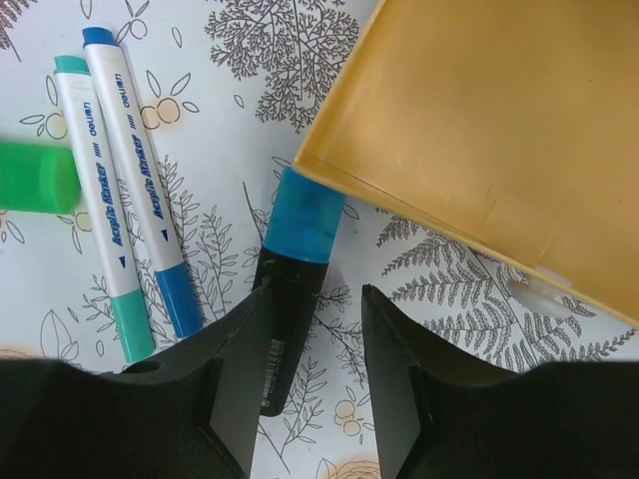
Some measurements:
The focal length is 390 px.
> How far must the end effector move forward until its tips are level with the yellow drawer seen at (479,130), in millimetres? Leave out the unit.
53
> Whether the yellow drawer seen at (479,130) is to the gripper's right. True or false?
true
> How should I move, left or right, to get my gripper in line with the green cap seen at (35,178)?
left
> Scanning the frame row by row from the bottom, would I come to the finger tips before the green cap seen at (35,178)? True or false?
true
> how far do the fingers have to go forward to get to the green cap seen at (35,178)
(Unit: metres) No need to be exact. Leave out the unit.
0.03
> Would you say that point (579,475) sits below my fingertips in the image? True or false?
true
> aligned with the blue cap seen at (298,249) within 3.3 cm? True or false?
true
